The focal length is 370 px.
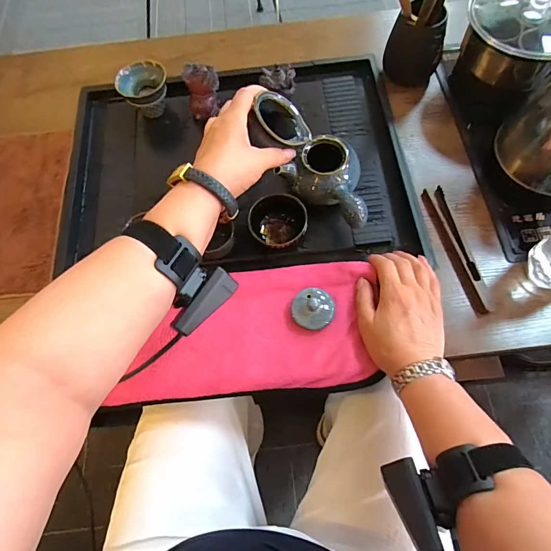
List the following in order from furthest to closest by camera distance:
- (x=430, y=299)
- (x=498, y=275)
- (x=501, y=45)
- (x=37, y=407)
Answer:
(x=501, y=45), (x=498, y=275), (x=430, y=299), (x=37, y=407)

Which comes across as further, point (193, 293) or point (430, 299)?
point (430, 299)

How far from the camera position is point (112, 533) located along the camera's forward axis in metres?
0.436

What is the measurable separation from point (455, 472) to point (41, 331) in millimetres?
315

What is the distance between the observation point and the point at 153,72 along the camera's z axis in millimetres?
565

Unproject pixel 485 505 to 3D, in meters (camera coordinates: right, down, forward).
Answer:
(0.151, 0.165, 0.269)

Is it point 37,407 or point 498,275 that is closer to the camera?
point 37,407

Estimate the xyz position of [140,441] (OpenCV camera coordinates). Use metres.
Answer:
(-0.174, 0.213, 0.480)

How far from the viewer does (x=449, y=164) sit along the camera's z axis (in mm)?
523

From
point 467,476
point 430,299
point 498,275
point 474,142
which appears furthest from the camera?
point 474,142

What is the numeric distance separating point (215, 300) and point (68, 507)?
83.1cm

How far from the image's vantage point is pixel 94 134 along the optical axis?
591 millimetres

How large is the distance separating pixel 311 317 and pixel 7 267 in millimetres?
402

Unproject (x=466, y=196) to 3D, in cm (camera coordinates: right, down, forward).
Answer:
(25.4, -10.5, 49.7)

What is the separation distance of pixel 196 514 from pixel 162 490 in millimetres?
51

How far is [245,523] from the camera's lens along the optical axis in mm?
479

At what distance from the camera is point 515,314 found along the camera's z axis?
0.441 metres

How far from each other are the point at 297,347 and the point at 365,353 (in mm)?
76

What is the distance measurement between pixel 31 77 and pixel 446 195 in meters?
0.703

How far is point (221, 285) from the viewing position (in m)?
0.347

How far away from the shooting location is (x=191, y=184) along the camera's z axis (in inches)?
12.92

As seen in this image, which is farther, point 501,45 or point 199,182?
point 501,45

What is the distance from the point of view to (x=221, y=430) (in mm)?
488
